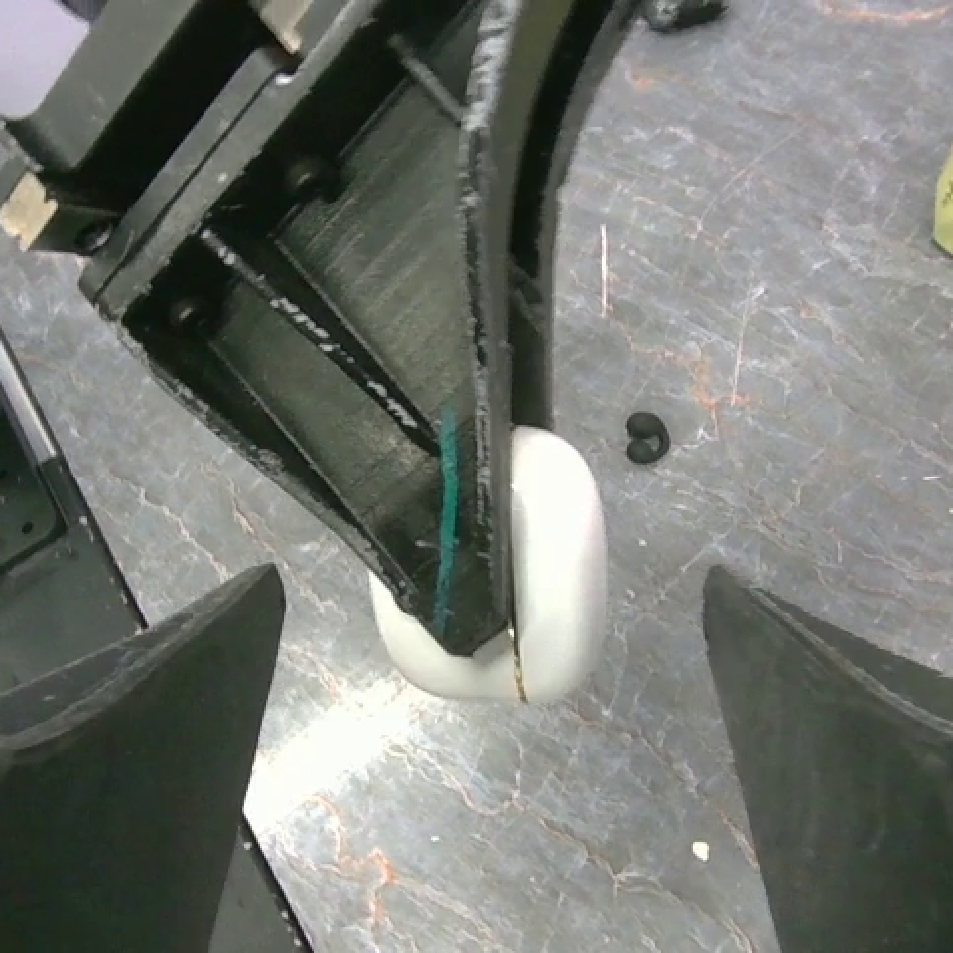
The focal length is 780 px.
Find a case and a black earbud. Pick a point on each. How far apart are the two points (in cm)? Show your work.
Case: pixel (556, 566), depth: about 13.6 cm
Black earbud: pixel (644, 435), depth: about 39.4 cm
Offset across the image: about 7.2 cm
Depth offset = 39.4 - 13.6 = 25.8 cm
Total distance = sqrt(offset across the image^2 + depth offset^2) = sqrt(7.2^2 + 25.8^2) = 26.8 cm
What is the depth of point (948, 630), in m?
0.347
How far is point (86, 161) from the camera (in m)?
0.109
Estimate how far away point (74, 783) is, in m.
0.076
